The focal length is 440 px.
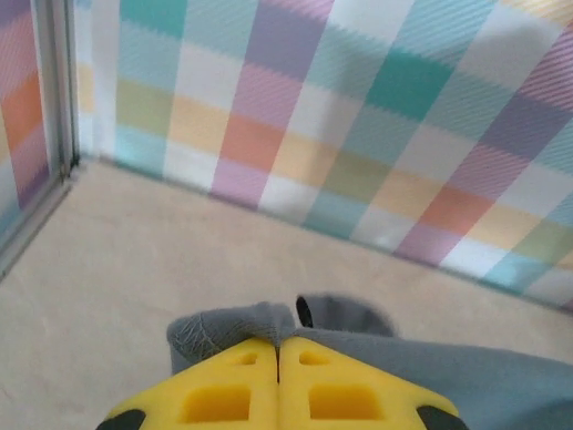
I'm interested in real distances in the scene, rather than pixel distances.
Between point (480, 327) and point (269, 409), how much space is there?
759 millimetres

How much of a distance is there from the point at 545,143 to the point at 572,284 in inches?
13.20

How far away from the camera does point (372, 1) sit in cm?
50.5

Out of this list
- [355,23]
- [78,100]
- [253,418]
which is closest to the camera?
[253,418]

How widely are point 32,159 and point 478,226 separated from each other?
723 millimetres

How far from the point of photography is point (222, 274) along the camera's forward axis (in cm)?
65.1

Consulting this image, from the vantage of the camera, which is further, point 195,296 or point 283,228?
point 283,228

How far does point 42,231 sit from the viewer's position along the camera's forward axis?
60.7 cm

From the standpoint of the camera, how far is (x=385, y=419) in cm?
6.3

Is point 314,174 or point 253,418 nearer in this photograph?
point 253,418

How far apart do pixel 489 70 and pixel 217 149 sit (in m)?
0.402

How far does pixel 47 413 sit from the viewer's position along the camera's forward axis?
0.468 m

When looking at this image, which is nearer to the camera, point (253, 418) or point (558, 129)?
point (253, 418)

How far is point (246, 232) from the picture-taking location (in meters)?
0.718

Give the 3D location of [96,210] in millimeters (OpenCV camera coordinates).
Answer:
(-290, -8, 657)

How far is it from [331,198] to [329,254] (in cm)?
9.3

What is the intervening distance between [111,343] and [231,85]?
37.6cm

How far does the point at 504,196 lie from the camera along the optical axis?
68.1cm

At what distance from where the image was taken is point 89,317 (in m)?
0.549

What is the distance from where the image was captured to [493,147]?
0.623m

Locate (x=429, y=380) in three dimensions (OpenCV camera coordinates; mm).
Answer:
(47, 55, 147)

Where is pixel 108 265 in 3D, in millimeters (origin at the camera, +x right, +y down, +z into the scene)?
(-249, 70, 603)

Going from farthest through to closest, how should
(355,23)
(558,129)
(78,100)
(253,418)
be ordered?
(78,100) > (558,129) > (355,23) > (253,418)
